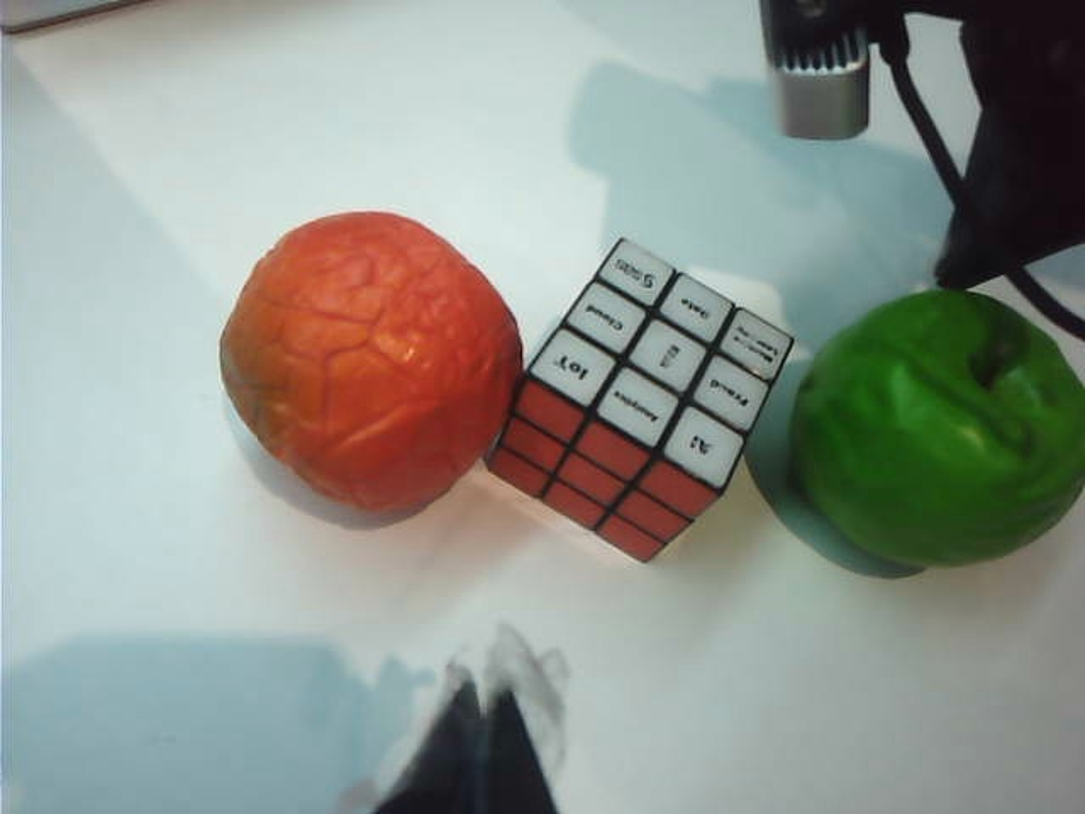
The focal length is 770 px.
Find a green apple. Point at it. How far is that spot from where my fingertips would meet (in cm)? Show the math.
Where the fingertips would meet: at (481, 717), depth ~ 9.5 cm
Green apple: at (940, 414), depth ~ 19.3 cm
Forward = object depth - fingertip depth = 19.3 - 9.5 = 9.8 cm
Right of the fingertips ~ 10.5 cm
Down from the fingertips ~ -3.7 cm
Straight-line distance = sqrt(forward**2 + right**2 + down**2) = sqrt(9.8**2 + 10.5**2 + (-3.7)**2) = 14.8 cm
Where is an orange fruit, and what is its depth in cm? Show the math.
Location: (370, 356)
Opposite edges: (267, 255), (472, 460)
Size in pixels = sqrt((472 - 267)**2 + (460 - 255)**2) = 290 px
Actual size ~ 6.8 cm
Depth = focal length * actual size / size in pixels = 770 * 6.8 / 290 = 18.1 cm
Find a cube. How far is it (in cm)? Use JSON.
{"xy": [638, 402], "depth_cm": 19.2}
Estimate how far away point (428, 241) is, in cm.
18.3
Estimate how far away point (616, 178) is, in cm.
30.9
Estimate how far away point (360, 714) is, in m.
0.196
